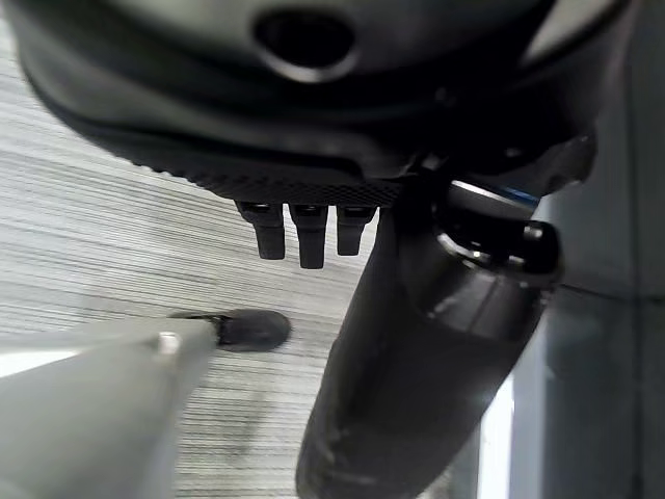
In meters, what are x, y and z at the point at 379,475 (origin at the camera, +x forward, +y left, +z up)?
(0.120, -0.012, -0.082)

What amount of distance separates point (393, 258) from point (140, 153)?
7.2 centimetres

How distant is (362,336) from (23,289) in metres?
0.578

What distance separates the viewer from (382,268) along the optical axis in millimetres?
105

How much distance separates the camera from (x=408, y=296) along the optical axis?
95mm

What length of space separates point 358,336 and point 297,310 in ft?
1.523

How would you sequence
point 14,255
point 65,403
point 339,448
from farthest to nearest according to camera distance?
point 14,255, point 65,403, point 339,448

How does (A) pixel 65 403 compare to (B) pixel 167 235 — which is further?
(B) pixel 167 235

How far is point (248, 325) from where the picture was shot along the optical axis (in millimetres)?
513

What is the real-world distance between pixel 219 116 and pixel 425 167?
1.86 inches

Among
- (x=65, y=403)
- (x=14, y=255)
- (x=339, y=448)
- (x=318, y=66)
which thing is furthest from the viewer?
(x=14, y=255)

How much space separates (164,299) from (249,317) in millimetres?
135

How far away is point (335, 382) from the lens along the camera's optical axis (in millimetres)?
125

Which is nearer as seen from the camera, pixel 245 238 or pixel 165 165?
pixel 165 165

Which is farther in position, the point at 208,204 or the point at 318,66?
the point at 208,204

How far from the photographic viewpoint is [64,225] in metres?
0.472

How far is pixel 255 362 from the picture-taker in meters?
0.533

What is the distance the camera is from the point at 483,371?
0.093m

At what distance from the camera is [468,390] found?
0.319 ft

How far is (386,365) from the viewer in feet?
0.347

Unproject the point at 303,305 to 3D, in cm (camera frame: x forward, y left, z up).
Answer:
(57.0, 8.1, -7.9)

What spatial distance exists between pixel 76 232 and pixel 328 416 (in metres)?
0.548

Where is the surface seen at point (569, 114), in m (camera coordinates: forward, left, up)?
(0.062, -0.044, 0.029)
